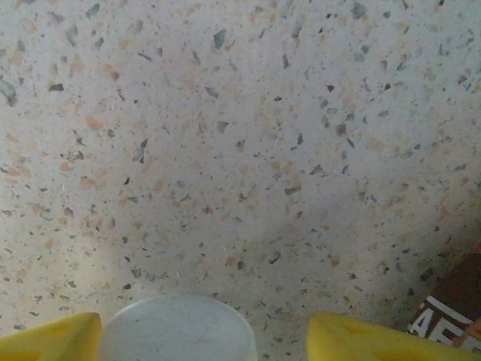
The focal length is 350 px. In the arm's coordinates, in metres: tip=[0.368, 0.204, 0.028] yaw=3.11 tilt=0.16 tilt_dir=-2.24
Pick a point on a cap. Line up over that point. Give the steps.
Cap: at (177, 343)
Where the gripper would land: (201, 311)
Gap right in the picture ≈ -0.007 m
Gap up in the picture ≈ -0.004 m
Picture right, in the arm's axes = (cos(yaw), sin(yaw)) = (cos(3.11), sin(3.11)) = (-1.000, 0.032)
Picture up, in the arm's axes = (-sin(yaw), cos(yaw)) = (-0.032, -1.000)
Move = gap right × picture right + gap up × picture up = -0.007 × (-1.000, 0.032) + (-0.004) × (-0.032, -1.000) = (0.007, 0.004) m
Target = tip + move = (0.368, 0.204) + (0.007, 0.004) = (0.375, 0.208) m
Distance to move = √(0.007² + 0.004²) = 0.008 m
Already lined up (within 0.02 m)? 0.008 < 0.02, so yes
